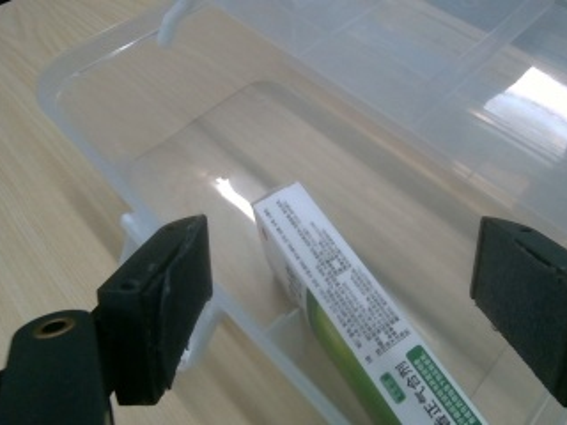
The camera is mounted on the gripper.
How far is pixel 404,215 from me, looking through this camera in centimetres?

29.0 cm

Estimate the camera's range to the narrow white-and-green carton at 348,326. Answer in centimetres.

15.7 cm

How far away from the viewer does pixel 59,280 sit in centimetres?

28.5 cm

